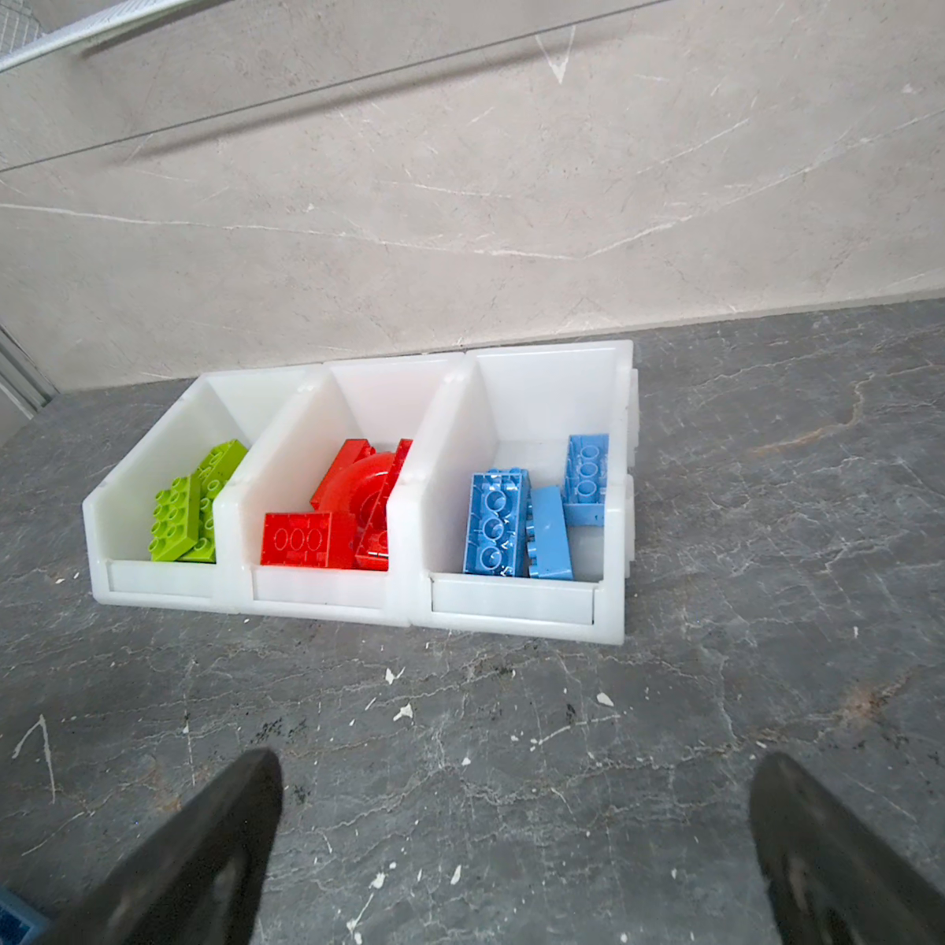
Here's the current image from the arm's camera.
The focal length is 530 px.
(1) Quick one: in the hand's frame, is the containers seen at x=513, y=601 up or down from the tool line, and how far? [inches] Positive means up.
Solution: -3.8
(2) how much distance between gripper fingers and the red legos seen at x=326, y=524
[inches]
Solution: 10.4
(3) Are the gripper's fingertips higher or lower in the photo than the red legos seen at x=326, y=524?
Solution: Lower
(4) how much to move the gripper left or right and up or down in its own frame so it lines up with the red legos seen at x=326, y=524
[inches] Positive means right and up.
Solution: -4.5, -3.5
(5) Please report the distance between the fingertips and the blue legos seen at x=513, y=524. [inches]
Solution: 9.3
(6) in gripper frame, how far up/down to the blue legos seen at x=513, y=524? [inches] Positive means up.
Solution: -3.5
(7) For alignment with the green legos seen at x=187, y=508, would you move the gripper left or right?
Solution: left
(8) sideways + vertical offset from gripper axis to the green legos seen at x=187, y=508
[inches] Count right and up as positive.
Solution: -9.1, -4.1
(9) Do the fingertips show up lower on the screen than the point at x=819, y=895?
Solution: Nope
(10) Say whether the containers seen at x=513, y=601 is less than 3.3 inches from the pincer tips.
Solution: Nope
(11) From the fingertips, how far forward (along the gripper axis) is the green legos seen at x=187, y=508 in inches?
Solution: 10.5
